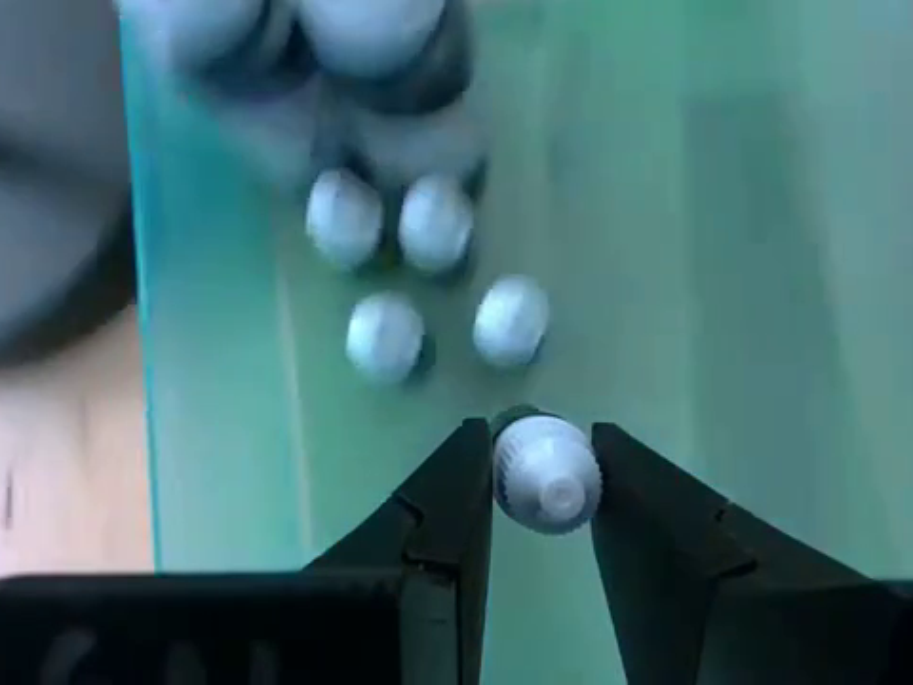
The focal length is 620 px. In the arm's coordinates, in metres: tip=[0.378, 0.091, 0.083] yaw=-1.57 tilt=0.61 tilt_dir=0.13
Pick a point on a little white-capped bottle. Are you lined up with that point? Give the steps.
Little white-capped bottle: at (546, 472)
Where the gripper would land if it went straight down: (553, 456)
Error right in the picture ≈ -0.001 m
Error up in the picture ≈ -0.004 m
Picture right, in the arm's axes = (cos(yaw), sin(yaw)) = (cos(-1.57), sin(-1.57)) = (0.001, -1.000)
Picture up, in the arm's axes = (-sin(yaw), cos(yaw)) = (1.000, 0.001)
Move = error right × picture right + error up × picture up = -0.001 × (0.001, -1.000) + (-0.004) × (1.000, 0.001) = (-0.004, 0.001) m
Goal = tip + move = (0.378, 0.091) + (-0.004, 0.001) = (0.374, 0.092) m
Distance to move = √((-0.004)² + 0.001²) = 0.004 m
Lined up (within 0.02 m)? 0.004 < 0.02, so yes
